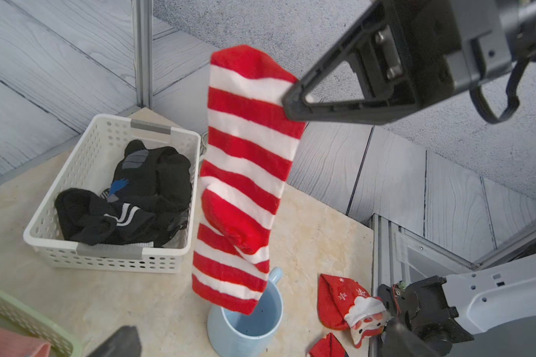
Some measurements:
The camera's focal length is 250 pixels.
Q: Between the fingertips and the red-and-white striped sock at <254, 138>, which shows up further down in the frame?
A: The fingertips.
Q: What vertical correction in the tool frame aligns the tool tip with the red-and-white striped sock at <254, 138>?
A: 3.6 centimeters up.
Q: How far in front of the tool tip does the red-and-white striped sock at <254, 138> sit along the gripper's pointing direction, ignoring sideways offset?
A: Approx. 11.9 centimeters.
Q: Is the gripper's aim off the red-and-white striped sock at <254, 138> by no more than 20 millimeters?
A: Nope.
